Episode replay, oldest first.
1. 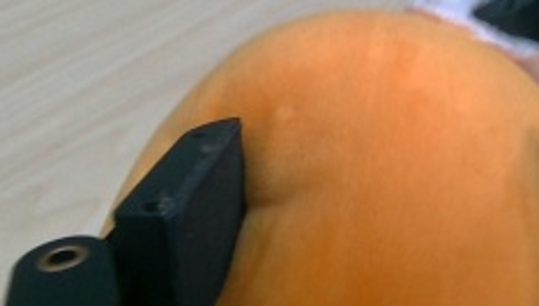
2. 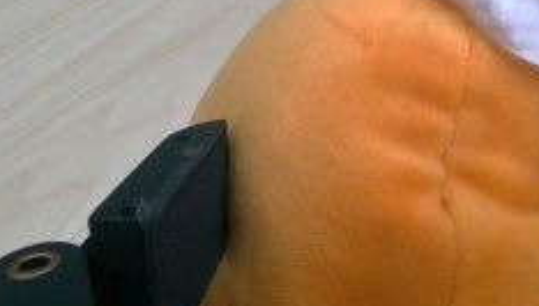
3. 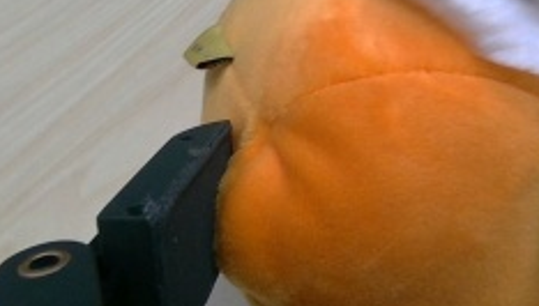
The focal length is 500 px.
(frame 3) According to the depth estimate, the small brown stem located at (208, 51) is 106 mm from the camera.
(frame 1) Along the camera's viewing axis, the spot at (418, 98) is 88 mm out.
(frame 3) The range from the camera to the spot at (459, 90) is 75 mm.
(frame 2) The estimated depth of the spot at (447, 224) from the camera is 78 mm.
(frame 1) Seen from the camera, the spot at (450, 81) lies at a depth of 88 mm.
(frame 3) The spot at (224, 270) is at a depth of 91 mm.
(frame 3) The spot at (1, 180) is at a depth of 227 mm.
